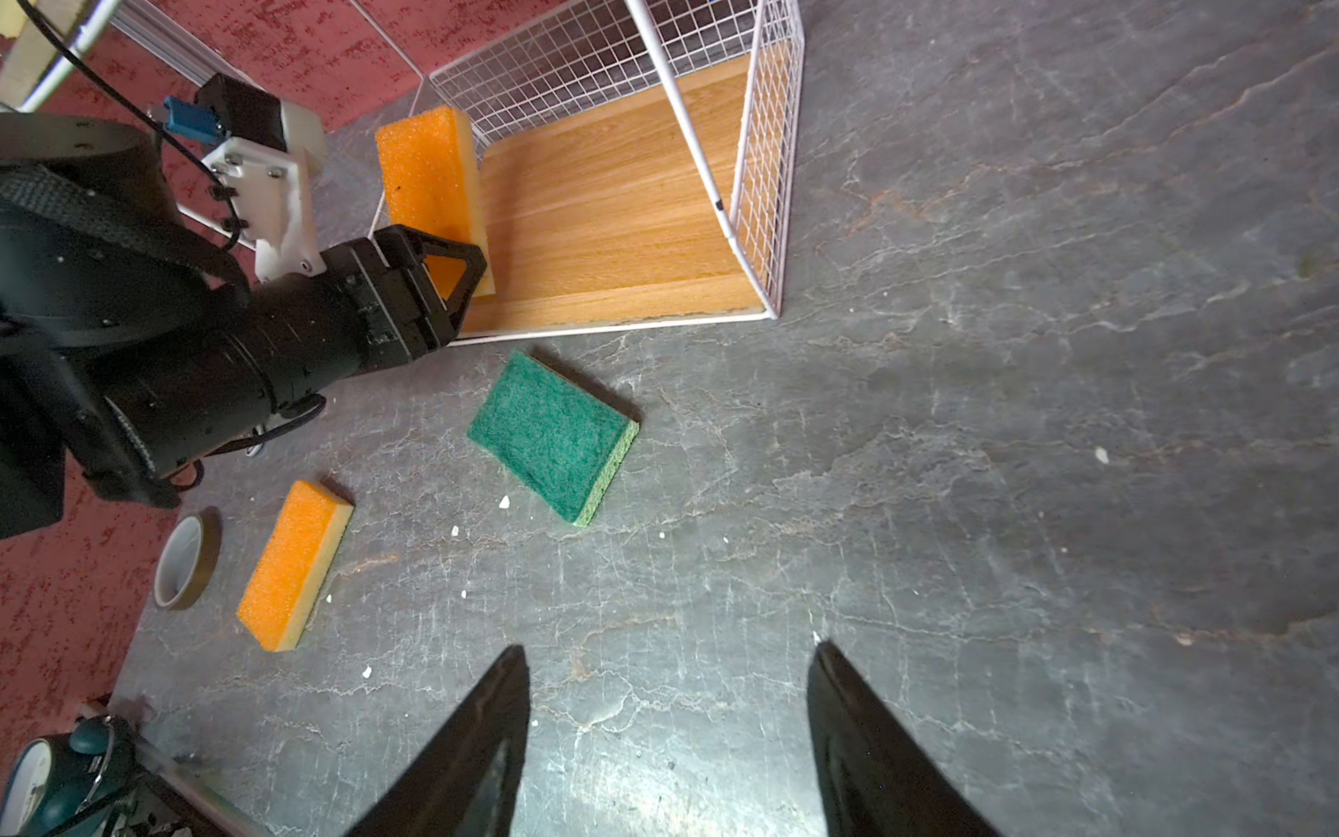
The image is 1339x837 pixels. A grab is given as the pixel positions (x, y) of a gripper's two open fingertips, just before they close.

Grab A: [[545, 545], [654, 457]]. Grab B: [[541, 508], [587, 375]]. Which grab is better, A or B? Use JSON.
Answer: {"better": "B", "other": "slips"}

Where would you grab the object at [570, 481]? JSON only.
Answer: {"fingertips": [[522, 493], [588, 373]]}

